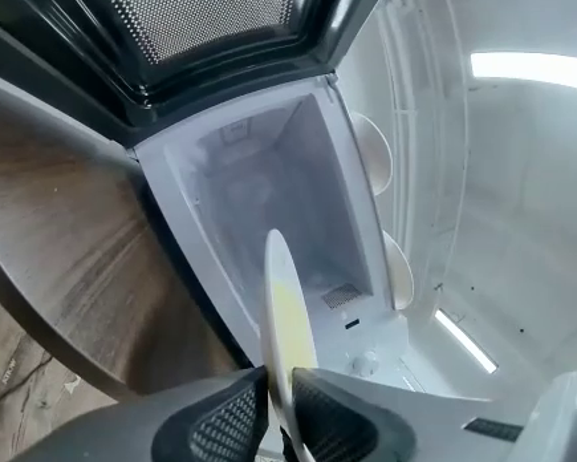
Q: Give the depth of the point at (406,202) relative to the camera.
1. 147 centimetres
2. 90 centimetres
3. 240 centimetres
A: 3
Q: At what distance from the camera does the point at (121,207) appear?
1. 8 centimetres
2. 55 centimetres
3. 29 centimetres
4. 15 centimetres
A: 4
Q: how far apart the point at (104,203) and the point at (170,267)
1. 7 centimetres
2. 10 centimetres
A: 2
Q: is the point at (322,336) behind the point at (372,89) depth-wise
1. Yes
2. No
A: 2
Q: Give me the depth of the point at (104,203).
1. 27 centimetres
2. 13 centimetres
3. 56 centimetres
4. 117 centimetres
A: 2
